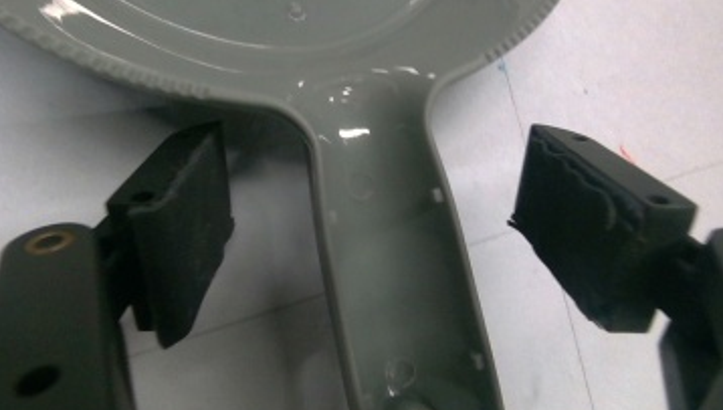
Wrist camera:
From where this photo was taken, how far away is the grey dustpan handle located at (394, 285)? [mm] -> That's 91 millimeters.
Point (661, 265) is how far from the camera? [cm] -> It's about 7.6 centimeters away.
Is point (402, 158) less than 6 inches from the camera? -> yes
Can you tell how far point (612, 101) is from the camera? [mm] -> Depth: 150 millimeters.
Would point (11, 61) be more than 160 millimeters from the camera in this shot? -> no
